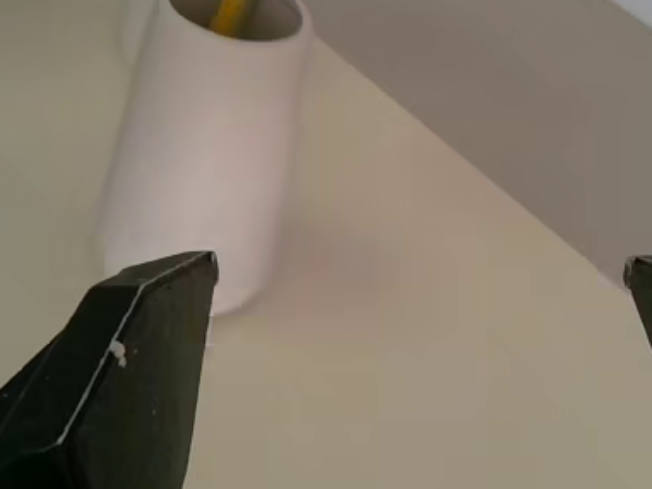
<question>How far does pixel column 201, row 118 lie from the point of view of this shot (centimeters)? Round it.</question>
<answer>About 24 centimeters</answer>
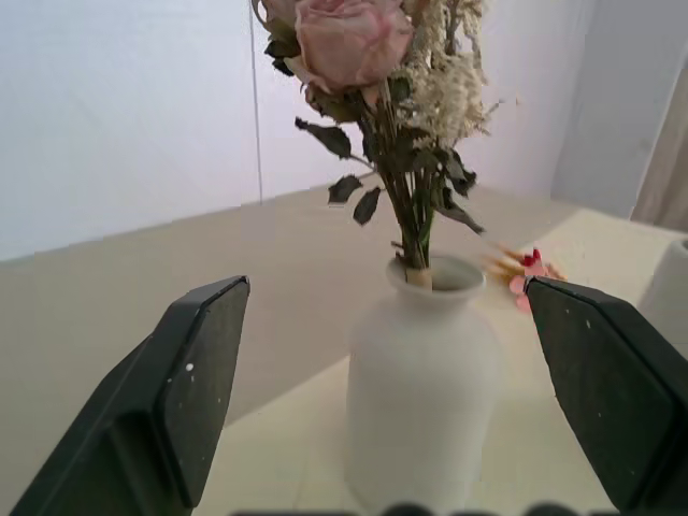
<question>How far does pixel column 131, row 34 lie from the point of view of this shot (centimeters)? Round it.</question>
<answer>About 51 centimeters</answer>
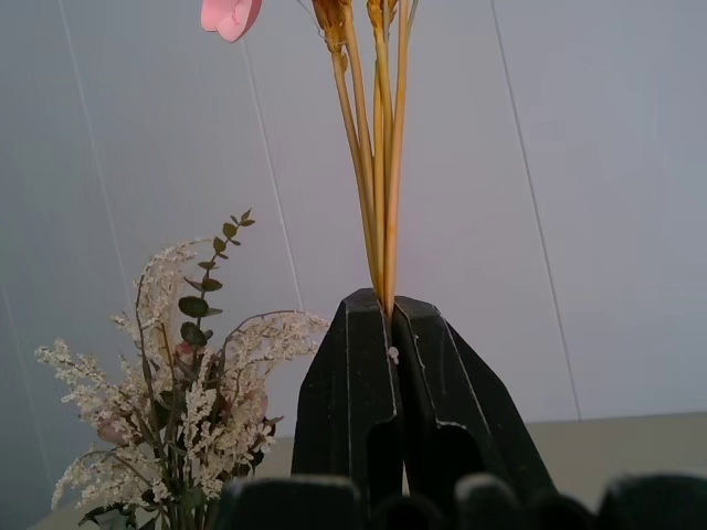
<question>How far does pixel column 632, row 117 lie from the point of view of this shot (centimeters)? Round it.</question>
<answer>About 55 centimeters</answer>
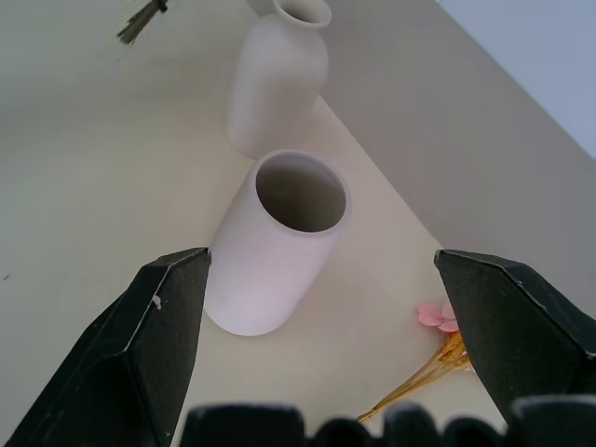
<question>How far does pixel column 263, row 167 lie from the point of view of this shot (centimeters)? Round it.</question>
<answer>About 20 centimeters</answer>
